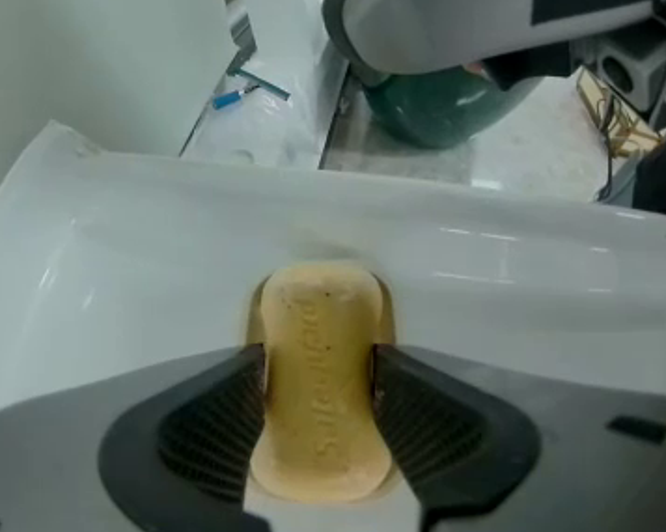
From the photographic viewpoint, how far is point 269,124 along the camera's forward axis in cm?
61.3

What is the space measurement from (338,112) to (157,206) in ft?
4.222

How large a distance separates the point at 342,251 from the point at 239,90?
2.608 ft

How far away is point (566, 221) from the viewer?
12.8cm

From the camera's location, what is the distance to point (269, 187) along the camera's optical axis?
0.490ft

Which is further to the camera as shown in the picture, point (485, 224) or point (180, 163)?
point (180, 163)

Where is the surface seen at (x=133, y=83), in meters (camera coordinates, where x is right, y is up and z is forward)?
(-0.399, 0.347, 0.402)

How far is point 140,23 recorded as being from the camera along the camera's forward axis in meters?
0.358

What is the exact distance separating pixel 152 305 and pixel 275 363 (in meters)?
0.095

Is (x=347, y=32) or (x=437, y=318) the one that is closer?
(x=347, y=32)

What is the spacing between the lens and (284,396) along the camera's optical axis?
0.320 ft

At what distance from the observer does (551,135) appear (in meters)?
1.159

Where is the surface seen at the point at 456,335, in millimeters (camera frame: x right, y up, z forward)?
(56, -33, 126)

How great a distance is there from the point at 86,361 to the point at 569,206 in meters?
0.294

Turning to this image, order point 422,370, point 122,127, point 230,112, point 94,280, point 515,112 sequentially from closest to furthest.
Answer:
point 422,370
point 94,280
point 122,127
point 230,112
point 515,112

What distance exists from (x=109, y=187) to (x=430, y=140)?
46.46 inches

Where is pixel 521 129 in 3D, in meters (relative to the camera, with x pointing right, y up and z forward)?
(0.976, 0.648, 1.176)

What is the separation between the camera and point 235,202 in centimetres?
15.0

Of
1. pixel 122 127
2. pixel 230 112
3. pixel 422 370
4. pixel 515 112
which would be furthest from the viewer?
pixel 515 112

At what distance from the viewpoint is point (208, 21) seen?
22.33 inches

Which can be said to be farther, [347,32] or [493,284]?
[493,284]

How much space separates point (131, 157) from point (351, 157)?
1.125m

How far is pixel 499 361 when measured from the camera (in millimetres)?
120
